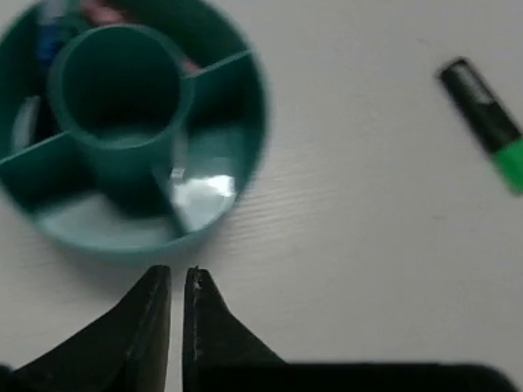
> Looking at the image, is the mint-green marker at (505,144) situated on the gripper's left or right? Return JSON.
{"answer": "right"}
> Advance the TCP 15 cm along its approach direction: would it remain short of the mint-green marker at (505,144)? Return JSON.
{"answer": true}
